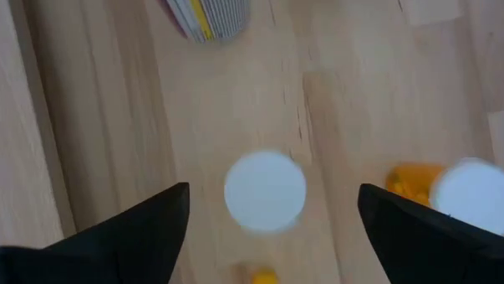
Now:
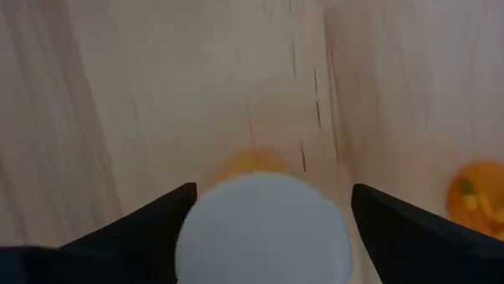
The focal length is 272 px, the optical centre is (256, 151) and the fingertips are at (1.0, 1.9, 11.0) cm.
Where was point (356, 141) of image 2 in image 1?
[324, 149]
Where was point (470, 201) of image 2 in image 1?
[397, 187]
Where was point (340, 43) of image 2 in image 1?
[313, 94]
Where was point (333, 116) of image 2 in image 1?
[310, 135]
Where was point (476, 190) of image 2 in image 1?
[401, 180]
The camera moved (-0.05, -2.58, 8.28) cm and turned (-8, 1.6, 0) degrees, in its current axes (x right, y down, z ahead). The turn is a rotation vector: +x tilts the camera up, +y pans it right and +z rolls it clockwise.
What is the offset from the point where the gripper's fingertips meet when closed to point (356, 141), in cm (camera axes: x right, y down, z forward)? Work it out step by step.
Match in image 1: (324, 149)
Lens distortion: small
Corrected for the turn = (324, 149) rotated by (8, -1.6, 0) degrees = (317, 111)
Parallax in x = 317 - 356 = -39 px
Pixels from centre = 317 - 256 = 61 px
Depth = (focal length * move right - pixels from centre * move ahead) / parallax = (272 * (-0.05) - 61 * 8.28) / (-39) = (-13.6 - 505.08) / (-39) = -518.68 / (-39) = 13.3 cm
Right of the camera = (x - centre x) * depth / focal length = (356 - 256) * 13.3 / 272 = 4.9 cm
Down from the camera = (y - centre y) * depth / focal length = (141 - 151) * 13.3 / 272 = -0.5 cm
From the fingertips = (right, down, depth) - fingertips = (4.9, -0.5, 13.3) - (1.0, 1.9, 11.0) = (3.9, -2.4, 2.3) cm
Between the fingers? no
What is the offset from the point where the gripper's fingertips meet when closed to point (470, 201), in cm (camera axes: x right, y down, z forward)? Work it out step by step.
Match in image 1: (397, 187)
Lens distortion: small
Corrected for the turn = (397, 187) rotated by (8, -1.6, 0) degrees = (386, 149)
Parallax in x = 386 - 470 = -84 px
Pixels from centre = 386 - 256 = 130 px
Depth = (focal length * move right - pixels from centre * move ahead) / parallax = (272 * (-0.05) - 130 * 8.28) / (-84) = (-13.6 - 1076.4) / (-84) = -1090 / (-84) = 13.0 cm
Right of the camera ≈ 10.4 cm
Down from the camera ≈ 2.4 cm
From the fingertips = (right, down, depth) - fingertips = (10.4, 2.4, 13.0) - (1.0, 1.9, 11.0) = (9.4, 0.5, 2.0) cm
Between the fingers? no
